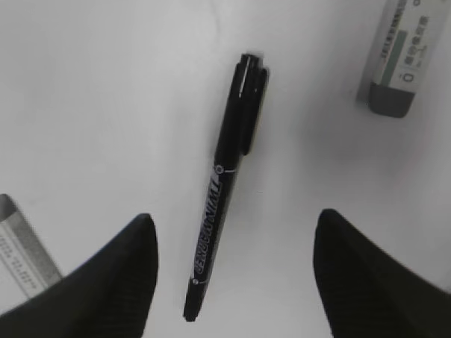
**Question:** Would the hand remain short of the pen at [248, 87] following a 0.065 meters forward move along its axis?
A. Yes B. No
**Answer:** B

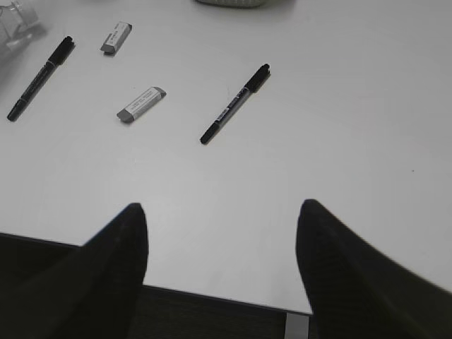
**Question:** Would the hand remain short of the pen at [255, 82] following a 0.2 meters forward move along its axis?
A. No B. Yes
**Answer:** B

